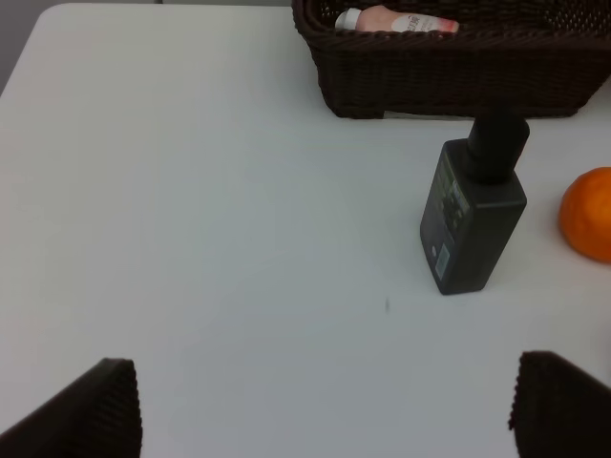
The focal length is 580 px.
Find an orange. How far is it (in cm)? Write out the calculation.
Position in the image: (584, 219)
Edges: (584, 174), (584, 255)
Apparent span = 255 - 174 = 81 px
Physical span: about 6.3 cm
Distance = focal length * physical span / apparent span = 580 * 6.3 / 81 = 45.1 cm
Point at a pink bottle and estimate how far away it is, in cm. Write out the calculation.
Position in the image: (378, 18)
Edges: (338, 17), (452, 20)
Apparent span = sqrt((452 - 338)^2 + (20 - 17)^2) = 114 px
Physical span: about 11.1 cm
Distance = focal length * physical span / apparent span = 580 * 11.1 / 114 = 56.5 cm
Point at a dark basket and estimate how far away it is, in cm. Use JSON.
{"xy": [533, 54], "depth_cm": 46.3}
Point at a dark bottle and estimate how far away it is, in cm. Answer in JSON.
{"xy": [475, 202], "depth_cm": 35.6}
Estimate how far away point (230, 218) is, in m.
0.480
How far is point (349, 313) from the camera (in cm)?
42.3
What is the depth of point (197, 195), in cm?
49.6
